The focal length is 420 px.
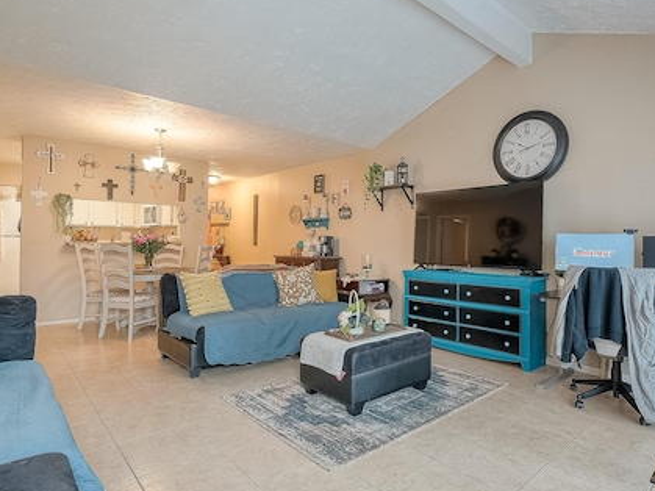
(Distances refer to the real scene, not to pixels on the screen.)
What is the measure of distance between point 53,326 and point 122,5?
4.27 meters

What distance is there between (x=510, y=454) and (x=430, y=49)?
3.42 metres

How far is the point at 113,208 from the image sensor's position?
20.5 ft

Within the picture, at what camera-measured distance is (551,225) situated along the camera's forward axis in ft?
12.6

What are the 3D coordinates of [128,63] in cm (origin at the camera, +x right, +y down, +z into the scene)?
(-160, -149, 344)

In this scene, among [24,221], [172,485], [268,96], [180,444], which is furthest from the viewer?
[24,221]

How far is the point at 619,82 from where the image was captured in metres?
3.36

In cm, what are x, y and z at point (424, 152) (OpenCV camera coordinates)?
(118, -112, 492)

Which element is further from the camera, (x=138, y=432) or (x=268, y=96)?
(x=268, y=96)

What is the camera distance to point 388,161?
536 cm

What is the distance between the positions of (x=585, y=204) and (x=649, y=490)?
7.90ft

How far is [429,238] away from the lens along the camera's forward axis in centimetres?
469

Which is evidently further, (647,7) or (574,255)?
(574,255)

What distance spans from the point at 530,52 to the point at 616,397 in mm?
3076

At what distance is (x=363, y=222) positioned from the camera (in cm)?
573

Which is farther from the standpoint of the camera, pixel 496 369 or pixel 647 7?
pixel 496 369

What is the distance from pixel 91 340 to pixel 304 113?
339cm

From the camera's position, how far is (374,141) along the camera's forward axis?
5.41 m

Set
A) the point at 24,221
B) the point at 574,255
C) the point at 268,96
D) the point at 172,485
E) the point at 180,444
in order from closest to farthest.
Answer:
the point at 172,485 → the point at 180,444 → the point at 574,255 → the point at 268,96 → the point at 24,221

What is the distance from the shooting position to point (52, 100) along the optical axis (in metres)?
4.14

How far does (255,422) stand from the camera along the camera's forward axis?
261cm

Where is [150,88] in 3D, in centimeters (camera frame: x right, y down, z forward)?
(-157, -141, 378)

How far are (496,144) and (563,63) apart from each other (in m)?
0.91
